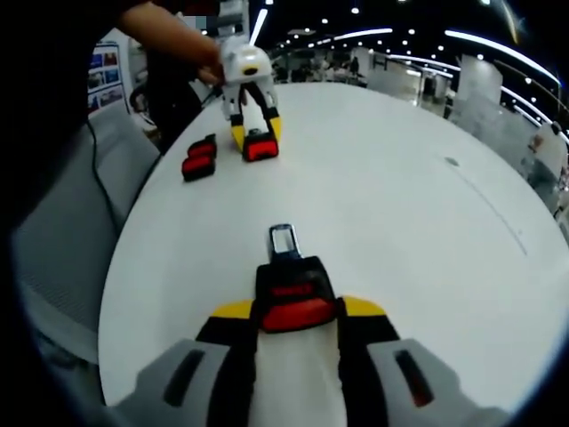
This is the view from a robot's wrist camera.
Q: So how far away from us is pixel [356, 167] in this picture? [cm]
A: Approximately 25.4 centimeters.
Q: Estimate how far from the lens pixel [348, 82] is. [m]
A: The camera is 4.163 meters from pixel [348, 82].
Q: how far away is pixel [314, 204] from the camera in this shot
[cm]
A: It's 20.3 centimeters away.
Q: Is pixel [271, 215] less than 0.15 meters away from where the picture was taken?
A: no
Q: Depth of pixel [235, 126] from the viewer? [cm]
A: Its depth is about 27.6 centimeters.
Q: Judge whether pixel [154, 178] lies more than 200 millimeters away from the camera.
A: yes
